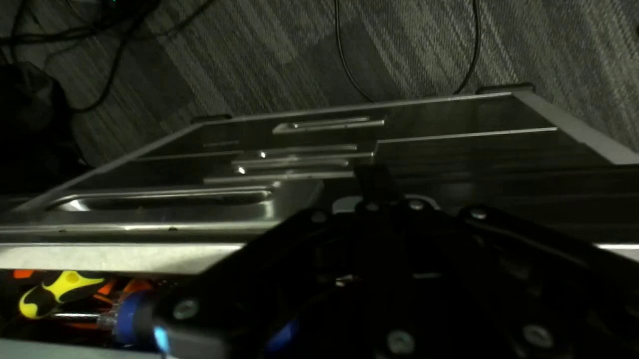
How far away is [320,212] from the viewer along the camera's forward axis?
0.122 meters

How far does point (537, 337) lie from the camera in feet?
0.223

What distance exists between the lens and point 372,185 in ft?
0.501

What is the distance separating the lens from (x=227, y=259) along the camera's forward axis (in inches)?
3.84

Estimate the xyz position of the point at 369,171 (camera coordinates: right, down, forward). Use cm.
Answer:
(2.2, -0.5, 17.0)

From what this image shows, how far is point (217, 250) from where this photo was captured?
19.9cm

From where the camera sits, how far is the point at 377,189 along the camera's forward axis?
14.8 centimetres

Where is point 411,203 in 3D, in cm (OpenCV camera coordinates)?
(3.2, 0.8, 13.2)

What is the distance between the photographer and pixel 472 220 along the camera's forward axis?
119mm

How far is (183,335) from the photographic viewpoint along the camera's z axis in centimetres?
7.7

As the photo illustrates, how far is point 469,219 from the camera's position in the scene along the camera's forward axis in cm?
12.0

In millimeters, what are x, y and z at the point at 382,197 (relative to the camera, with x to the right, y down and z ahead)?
(23, 6, 141)
